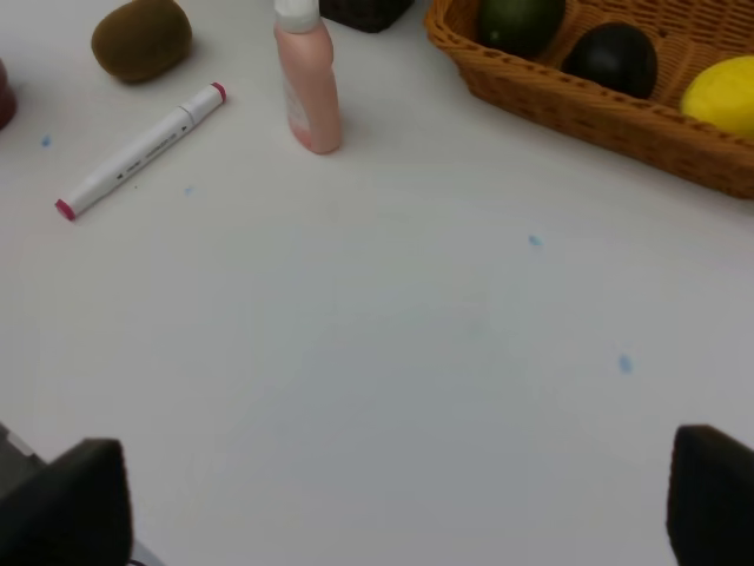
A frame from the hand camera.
Would you say the pink bottle at (304, 44) is less than 82 cm from the gripper's fingertips? (Y/N)
Answer:
Y
Robot, how far forward along the gripper's pointing direction is the lemon at (719, 99) from your fingertips in cm?
Answer:
36.6 cm
Report fingertip-to-dark green round fruit at (614, 56) range. Measure in cm.
Answer:
42.8 cm
Is it an upward or downward move in the gripper's image to point at the lemon at (719, 99)?
Answer:
Up
